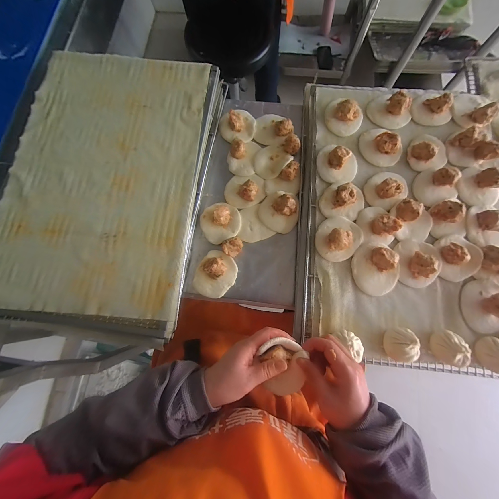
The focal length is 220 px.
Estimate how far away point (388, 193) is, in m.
0.435
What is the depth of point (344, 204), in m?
0.428
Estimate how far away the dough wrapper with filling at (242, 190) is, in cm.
49.3
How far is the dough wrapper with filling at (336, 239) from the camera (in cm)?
43.2
